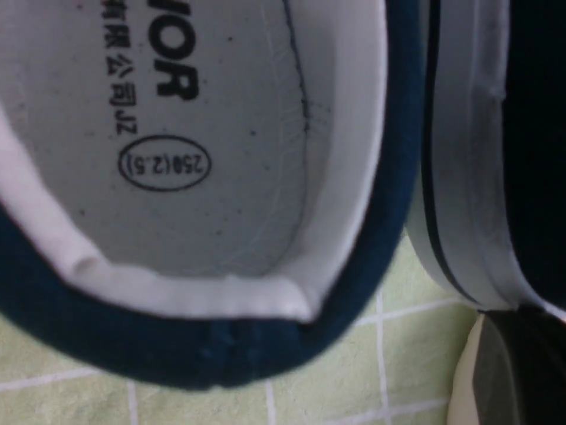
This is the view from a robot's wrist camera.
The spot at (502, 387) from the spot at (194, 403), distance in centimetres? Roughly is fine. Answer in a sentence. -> In the real scene, the spot at (502, 387) and the spot at (194, 403) are separated by 13 centimetres, point to point.
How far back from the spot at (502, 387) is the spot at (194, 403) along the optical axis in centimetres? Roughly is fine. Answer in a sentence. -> The front-to-back separation from the spot at (502, 387) back to the spot at (194, 403) is 10 centimetres.
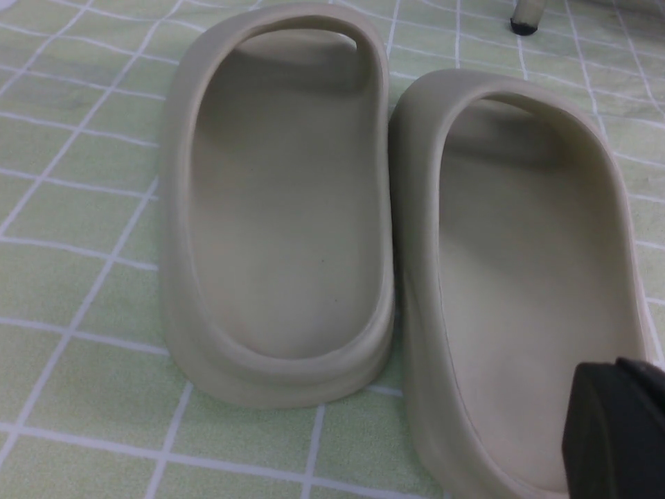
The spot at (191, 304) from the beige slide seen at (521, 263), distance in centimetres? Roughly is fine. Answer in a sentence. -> In the real scene, the spot at (191, 304) and the beige slide seen at (521, 263) are separated by 15 centimetres, point to point.
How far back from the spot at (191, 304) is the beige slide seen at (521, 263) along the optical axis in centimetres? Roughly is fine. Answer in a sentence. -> The front-to-back separation from the spot at (191, 304) back to the beige slide seen at (521, 263) is 7 centimetres.
